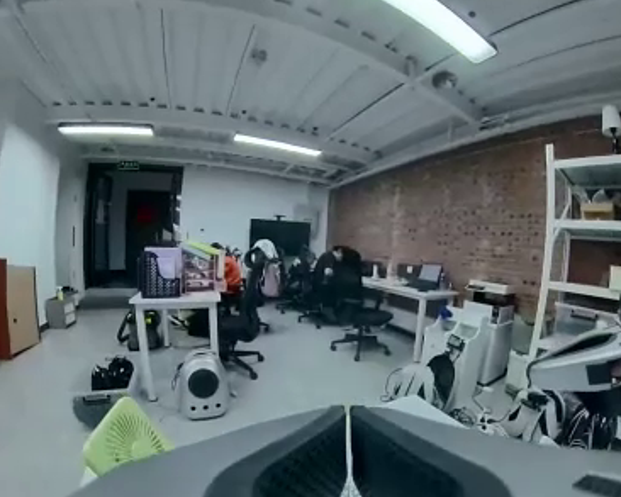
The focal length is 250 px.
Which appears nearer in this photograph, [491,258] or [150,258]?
[150,258]

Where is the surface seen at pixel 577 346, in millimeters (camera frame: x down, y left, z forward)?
(90, -265, 163)

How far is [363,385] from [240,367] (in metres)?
1.148

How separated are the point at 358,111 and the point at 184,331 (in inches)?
138.59

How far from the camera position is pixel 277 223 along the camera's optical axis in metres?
4.902

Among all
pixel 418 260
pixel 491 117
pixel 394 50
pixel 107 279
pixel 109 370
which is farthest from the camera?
pixel 107 279

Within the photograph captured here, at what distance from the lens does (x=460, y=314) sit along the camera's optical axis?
1.809 m

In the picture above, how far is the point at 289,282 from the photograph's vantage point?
177.76 inches

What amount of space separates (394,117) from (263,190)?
8.963ft

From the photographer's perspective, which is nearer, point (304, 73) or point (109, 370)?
point (109, 370)

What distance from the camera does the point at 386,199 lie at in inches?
154.22

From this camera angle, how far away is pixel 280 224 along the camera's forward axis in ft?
16.146

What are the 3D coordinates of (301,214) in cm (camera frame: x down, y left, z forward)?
(-68.2, 19.0, 517.4)

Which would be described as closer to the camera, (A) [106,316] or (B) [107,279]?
(A) [106,316]

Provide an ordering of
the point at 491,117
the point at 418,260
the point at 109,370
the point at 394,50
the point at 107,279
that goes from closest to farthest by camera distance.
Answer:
1. the point at 109,370
2. the point at 394,50
3. the point at 491,117
4. the point at 418,260
5. the point at 107,279

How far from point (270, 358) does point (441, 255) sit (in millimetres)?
2305

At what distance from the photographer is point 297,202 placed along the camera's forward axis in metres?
5.154

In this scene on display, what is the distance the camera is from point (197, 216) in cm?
447.0

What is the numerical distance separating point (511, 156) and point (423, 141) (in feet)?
4.366

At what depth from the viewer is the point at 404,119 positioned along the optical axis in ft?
9.937

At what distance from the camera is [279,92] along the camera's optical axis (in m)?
2.765

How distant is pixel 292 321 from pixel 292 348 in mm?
1087

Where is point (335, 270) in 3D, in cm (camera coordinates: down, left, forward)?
(25.2, -28.1, 292.9)
